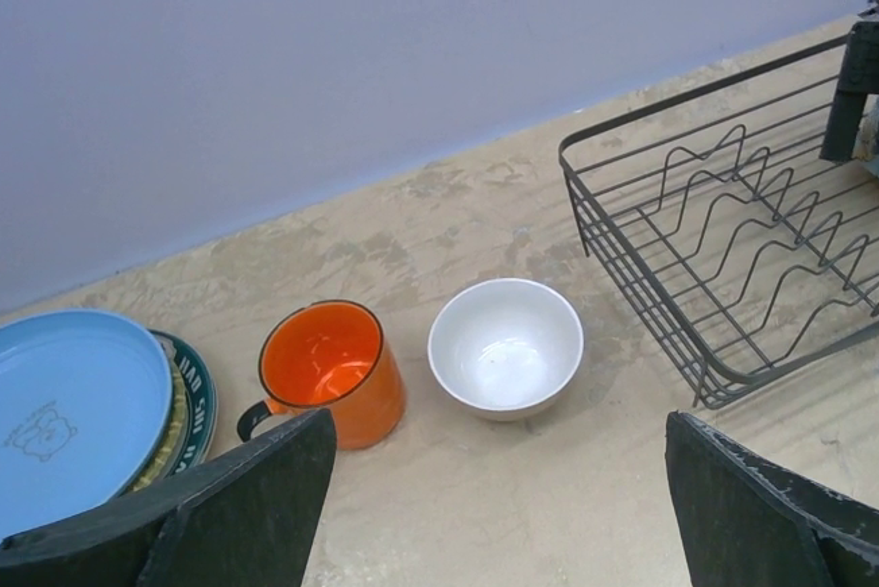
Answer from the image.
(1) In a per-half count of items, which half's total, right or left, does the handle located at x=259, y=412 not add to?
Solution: right
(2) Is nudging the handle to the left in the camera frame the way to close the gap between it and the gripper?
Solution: no
